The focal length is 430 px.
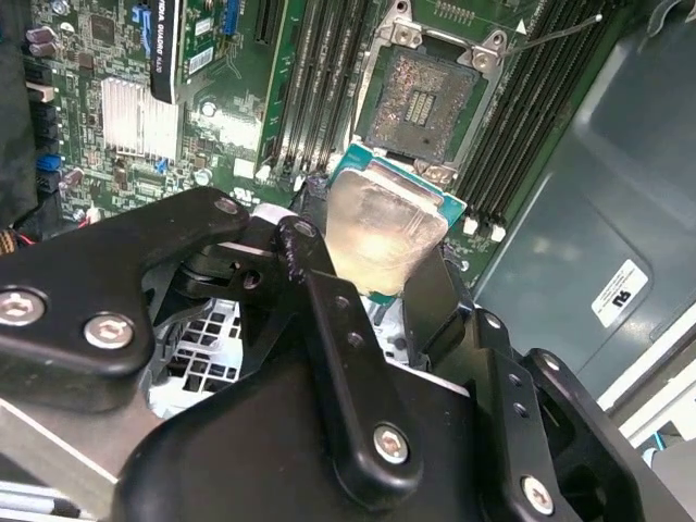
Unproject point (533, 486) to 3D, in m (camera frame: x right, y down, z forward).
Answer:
(0.030, 0.036, 0.068)

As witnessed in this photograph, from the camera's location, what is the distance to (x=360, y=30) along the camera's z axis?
0.229 metres

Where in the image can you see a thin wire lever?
(574,28)

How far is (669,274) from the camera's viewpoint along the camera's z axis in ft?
0.561

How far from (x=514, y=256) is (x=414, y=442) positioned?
0.251 meters

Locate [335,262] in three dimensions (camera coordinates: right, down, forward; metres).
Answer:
(-0.004, 0.001, 0.150)

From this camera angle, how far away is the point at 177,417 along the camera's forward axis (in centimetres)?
6.0

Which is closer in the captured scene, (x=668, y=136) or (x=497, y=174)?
(x=668, y=136)

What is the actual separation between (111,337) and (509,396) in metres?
0.073

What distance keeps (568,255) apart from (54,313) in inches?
9.51

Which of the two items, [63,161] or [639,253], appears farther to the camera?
[63,161]

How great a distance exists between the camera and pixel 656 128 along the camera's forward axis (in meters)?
0.199

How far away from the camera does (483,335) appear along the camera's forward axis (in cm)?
11.2

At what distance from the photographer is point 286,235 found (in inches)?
4.28

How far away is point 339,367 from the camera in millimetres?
71

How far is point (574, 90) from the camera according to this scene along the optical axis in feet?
0.813

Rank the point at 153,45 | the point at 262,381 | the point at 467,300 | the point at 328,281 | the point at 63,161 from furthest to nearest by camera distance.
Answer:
the point at 63,161 → the point at 153,45 → the point at 467,300 → the point at 328,281 → the point at 262,381

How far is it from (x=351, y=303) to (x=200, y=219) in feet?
0.126

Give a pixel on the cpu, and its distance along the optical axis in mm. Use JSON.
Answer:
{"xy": [382, 224], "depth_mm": 143}
